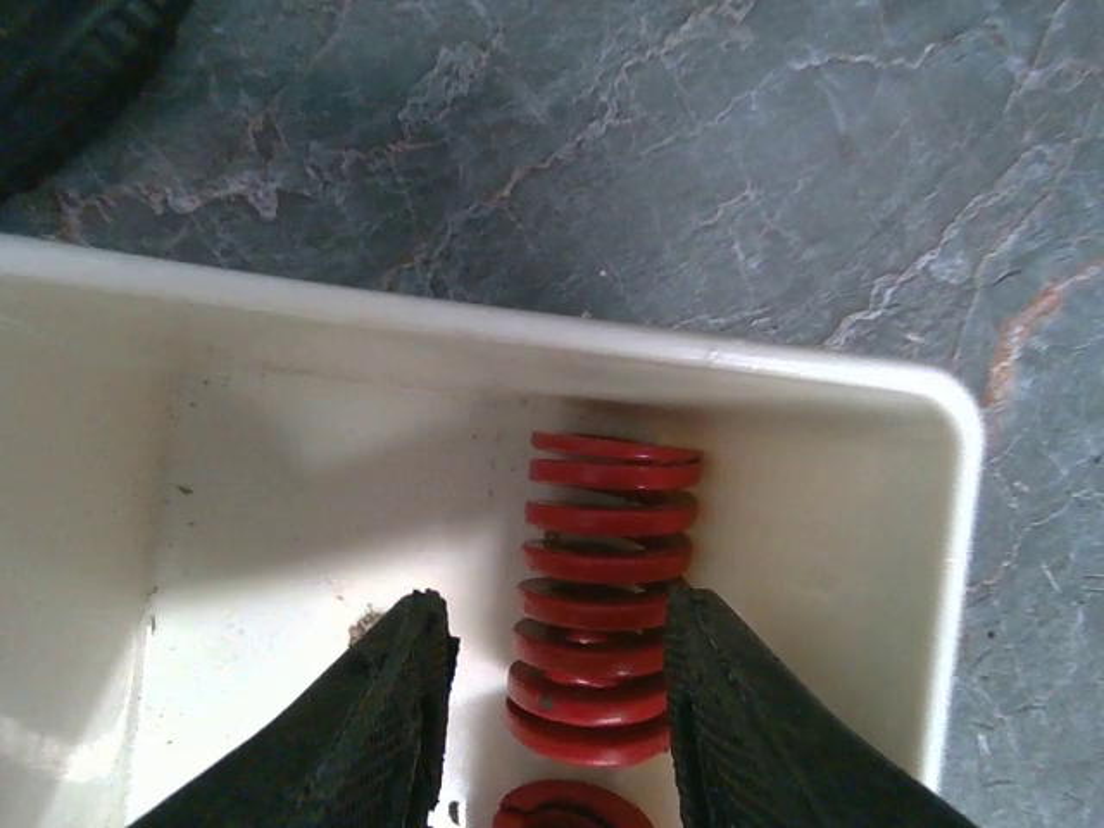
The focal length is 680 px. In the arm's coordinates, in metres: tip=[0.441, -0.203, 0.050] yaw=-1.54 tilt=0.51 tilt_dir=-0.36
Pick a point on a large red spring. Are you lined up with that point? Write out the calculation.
Large red spring: pixel (583, 690)
Spot straight below the gripper: (549, 630)
Error right in the picture ≈ 0.006 m
Error up in the picture ≈ -0.010 m
Picture right, in the arm's axes = (cos(yaw), sin(yaw)) = (cos(-1.54), sin(-1.54)) = (0.031, -1.000)
Picture up, in the arm's axes = (-sin(yaw), cos(yaw)) = (1.000, 0.031)
Move = error right · picture right + error up · picture up = 0.006 · (0.031, -1.000) + (-0.010) · (1.000, 0.031) = (-0.010, -0.006) m
Target = tip + move = (0.441, -0.203) + (-0.010, -0.006) = (0.431, -0.209) m
Length of the move = √((-0.010)² + (-0.006)²) = 0.012 m
Lined up (within 0.02 m)? 0.012 < 0.02, so yes
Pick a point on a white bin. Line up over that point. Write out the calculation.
White bin: pixel (250, 457)
Spot straight below the gripper: (549, 630)
Error right in the picture ≈ -0.050 m
Error up in the picture ≈ 0.028 m
Picture right, in the arm's axes = (cos(yaw), sin(yaw)) = (cos(-1.54), sin(-1.54)) = (0.031, -1.000)
Picture up, in the arm's axes = (-sin(yaw), cos(yaw)) = (1.000, 0.031)
Move = error right · picture right + error up · picture up = -0.050 · (0.031, -1.000) + 0.028 · (1.000, 0.031) = (0.026, 0.051) m
Target = tip + move = (0.441, -0.203) + (0.026, 0.051) = (0.467, -0.152) m
Length of the move = √(0.026² + 0.051²) = 0.057 m
Lined up already (within 0.02 m)? 0.057 ≥ 0.02, so no
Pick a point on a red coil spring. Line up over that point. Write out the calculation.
Red coil spring: pixel (554, 802)
Spot straight below the gripper: (549, 630)
Error right in the picture ≈ 0.004 m
Error up in the picture ≈ -0.036 m
Picture right, in the arm's axes = (cos(yaw), sin(yaw)) = (cos(-1.54), sin(-1.54)) = (0.031, -1.000)
Picture up, in the arm's axes = (-sin(yaw), cos(yaw)) = (1.000, 0.031)
Move = error right · picture right + error up · picture up = 0.004 · (0.031, -1.000) + (-0.036) · (1.000, 0.031) = (-0.036, -0.005) m
Target = tip + move = (0.441, -0.203) + (-0.036, -0.005) = (0.405, -0.208) m
Length of the move = √((-0.036)² + (-0.005)²) = 0.036 m
Lined up already (within 0.02 m)? 0.036 ≥ 0.02, so no
